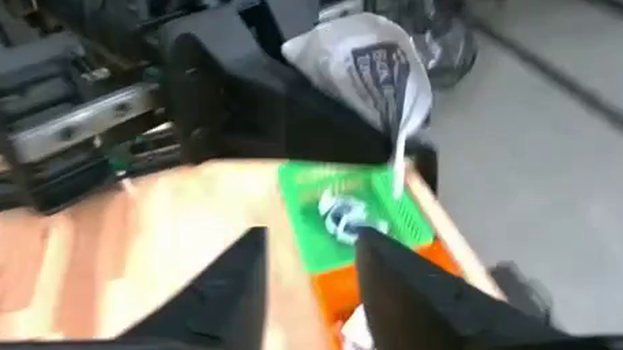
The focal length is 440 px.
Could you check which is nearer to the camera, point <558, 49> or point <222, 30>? Point <222, 30>.
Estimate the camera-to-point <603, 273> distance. 1.37 meters.
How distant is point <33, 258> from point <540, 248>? 1.43 meters.
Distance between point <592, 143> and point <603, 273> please 0.64 meters.
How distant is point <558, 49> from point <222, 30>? 2.63 meters.
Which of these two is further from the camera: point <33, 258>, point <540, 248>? Point <540, 248>.
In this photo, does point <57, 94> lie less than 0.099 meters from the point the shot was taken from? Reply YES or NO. NO.
